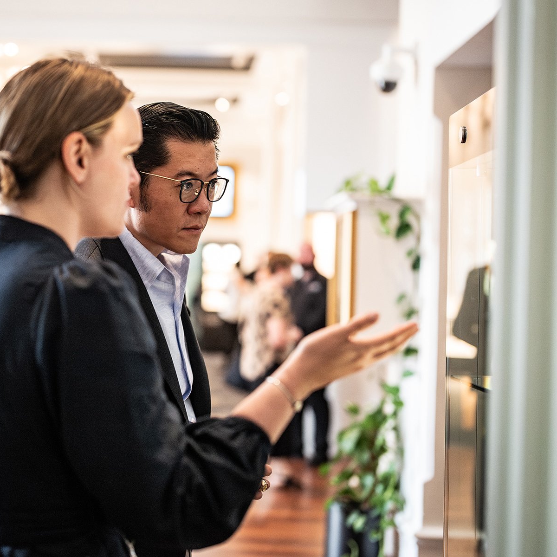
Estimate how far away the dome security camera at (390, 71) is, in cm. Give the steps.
Endpoints: (388, 43), (388, 93)
True size ≈ 25.4 cm
Apparent size = 93 − 43 = 50 px
Focal length ≈ 760 px
Distance = focal length × true size ÷ apparent size = 760 × 25.4 ÷ 50 = 386.1 cm
